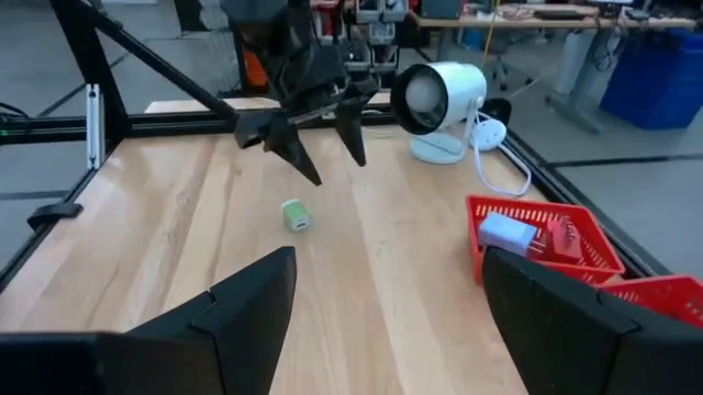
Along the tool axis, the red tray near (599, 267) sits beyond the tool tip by 24 centimeters.
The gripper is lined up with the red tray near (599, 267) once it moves 26 centimeters right and 15 centimeters down.
